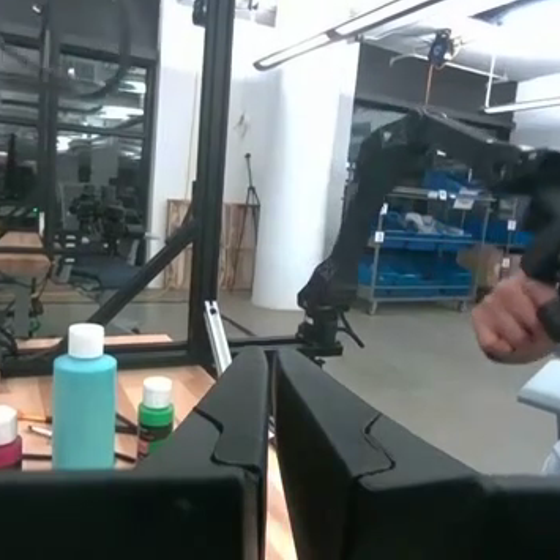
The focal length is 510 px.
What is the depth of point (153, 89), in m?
4.444
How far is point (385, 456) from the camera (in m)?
0.062
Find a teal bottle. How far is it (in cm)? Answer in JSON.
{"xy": [82, 368], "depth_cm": 39.9}
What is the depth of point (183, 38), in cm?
442.0
